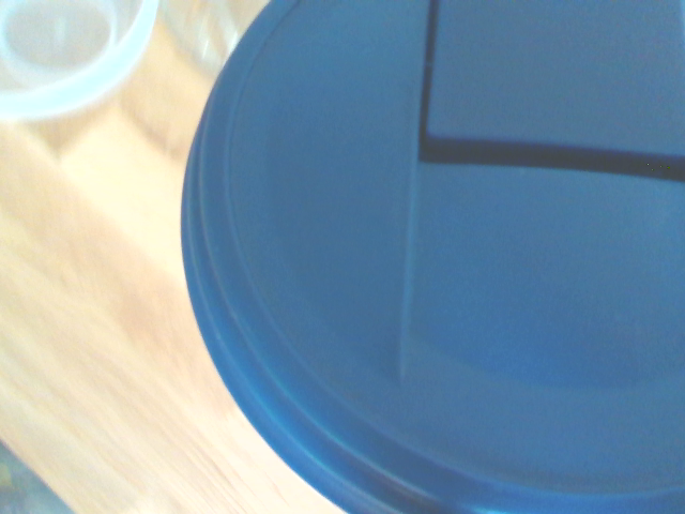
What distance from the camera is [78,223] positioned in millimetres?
412

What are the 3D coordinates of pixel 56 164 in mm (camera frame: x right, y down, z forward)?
(-182, -55, 414)

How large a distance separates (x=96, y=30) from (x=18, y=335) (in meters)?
0.209

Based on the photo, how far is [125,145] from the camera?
41.8 centimetres

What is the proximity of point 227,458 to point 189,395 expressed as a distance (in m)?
0.046

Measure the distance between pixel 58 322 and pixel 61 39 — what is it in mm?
191

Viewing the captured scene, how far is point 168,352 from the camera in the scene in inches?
16.13

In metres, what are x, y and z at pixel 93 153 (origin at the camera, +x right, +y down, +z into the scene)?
(-0.159, -0.062, 0.416)

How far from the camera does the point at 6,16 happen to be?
437mm

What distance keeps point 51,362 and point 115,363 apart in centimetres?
3.8

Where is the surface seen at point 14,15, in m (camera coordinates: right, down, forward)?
(-0.221, -0.158, 0.439)

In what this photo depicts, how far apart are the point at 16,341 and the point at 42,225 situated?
7.3 cm

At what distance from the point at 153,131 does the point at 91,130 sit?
38 mm

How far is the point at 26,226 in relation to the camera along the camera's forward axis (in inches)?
16.17

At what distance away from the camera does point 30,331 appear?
405 mm

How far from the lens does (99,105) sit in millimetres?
419

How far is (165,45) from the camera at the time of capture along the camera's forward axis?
16.77 inches

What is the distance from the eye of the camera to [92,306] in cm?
40.8
